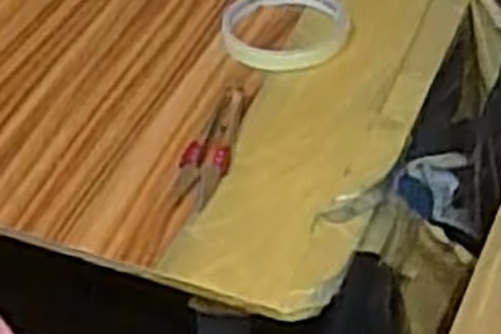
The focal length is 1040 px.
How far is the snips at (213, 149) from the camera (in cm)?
61.9
